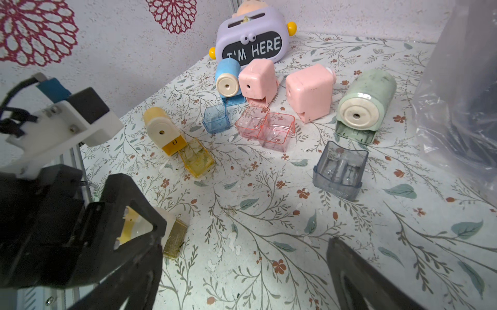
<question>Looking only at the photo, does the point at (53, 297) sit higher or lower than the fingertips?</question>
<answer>Lower.</answer>
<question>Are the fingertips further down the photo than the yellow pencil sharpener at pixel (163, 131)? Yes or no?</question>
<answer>Yes.</answer>
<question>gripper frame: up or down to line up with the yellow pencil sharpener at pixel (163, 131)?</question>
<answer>Down.</answer>
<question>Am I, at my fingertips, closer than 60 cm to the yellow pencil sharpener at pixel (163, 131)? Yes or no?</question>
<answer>Yes.</answer>
